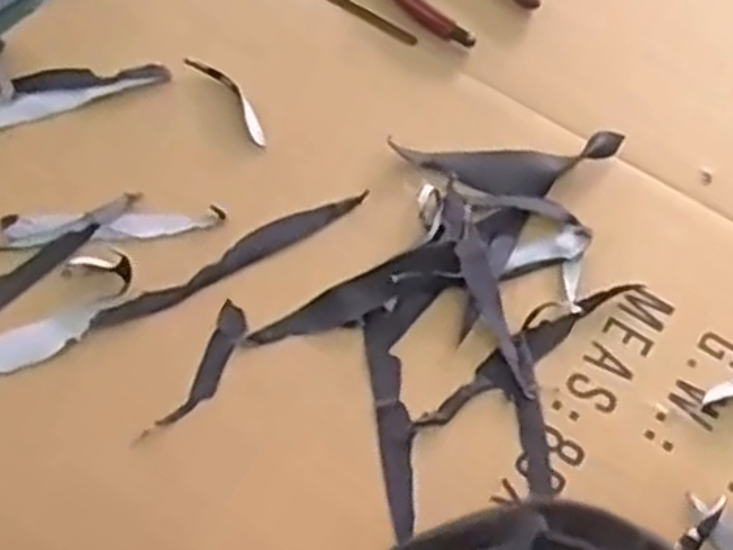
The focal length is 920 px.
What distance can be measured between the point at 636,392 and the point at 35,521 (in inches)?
8.45

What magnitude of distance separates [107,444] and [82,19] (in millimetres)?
202

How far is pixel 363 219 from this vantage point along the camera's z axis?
1.233 feet

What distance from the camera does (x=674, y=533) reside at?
1.013 ft

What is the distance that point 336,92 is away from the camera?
0.405 m

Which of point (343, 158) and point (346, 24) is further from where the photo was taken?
point (346, 24)

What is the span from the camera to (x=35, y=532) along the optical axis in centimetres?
33.1

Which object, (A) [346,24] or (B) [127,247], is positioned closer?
(B) [127,247]

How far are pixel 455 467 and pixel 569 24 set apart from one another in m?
0.220

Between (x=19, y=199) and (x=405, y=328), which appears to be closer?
(x=405, y=328)

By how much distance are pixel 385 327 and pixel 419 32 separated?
0.489 feet

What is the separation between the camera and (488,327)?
34.7 cm

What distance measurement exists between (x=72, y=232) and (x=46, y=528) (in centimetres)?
11.3

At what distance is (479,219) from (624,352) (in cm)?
7.8

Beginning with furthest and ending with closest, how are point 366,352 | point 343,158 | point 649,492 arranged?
point 343,158 > point 366,352 > point 649,492

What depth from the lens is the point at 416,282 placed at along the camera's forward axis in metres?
0.351

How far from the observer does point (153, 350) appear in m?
0.354

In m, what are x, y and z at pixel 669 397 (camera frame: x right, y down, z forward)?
(0.113, 0.046, 0.333)

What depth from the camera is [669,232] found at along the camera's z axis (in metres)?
0.370

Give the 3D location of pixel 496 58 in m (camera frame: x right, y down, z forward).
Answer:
(0.059, -0.099, 0.410)

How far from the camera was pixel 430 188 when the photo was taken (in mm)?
368

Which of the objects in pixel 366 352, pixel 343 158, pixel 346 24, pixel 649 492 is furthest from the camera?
pixel 346 24

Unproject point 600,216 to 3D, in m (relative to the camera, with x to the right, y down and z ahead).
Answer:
(0.097, -0.024, 0.370)
